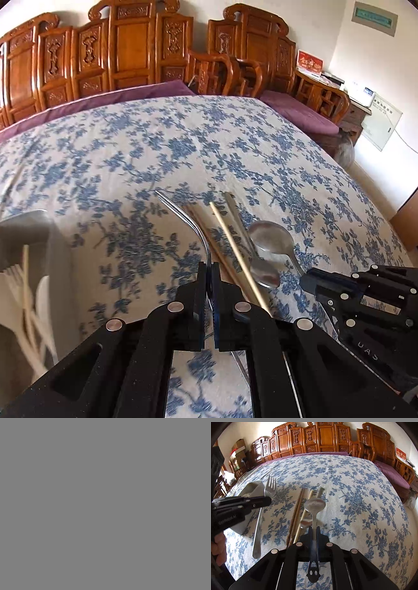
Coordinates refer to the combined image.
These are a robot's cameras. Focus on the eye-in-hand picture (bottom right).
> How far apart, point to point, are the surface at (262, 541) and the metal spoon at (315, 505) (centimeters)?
15.4 cm
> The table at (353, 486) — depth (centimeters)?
22.9 cm
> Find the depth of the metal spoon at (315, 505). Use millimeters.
156 mm
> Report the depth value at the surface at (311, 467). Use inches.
13.8 in
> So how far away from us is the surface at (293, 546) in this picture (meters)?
0.075 m
